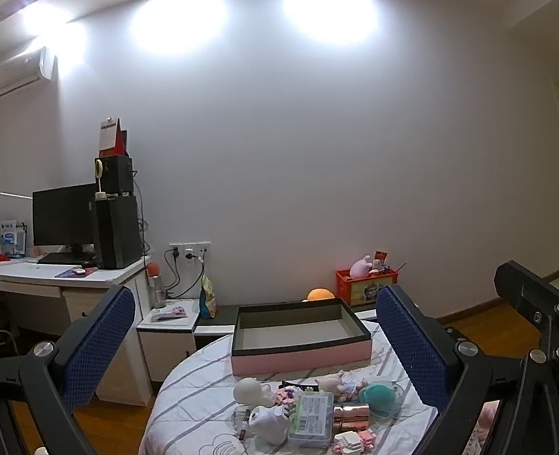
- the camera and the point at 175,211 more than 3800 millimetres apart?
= no
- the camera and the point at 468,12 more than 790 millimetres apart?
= yes
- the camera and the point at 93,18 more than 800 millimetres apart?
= yes
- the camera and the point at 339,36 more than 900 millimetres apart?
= yes
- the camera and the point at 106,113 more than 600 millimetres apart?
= yes
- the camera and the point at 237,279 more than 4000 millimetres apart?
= no
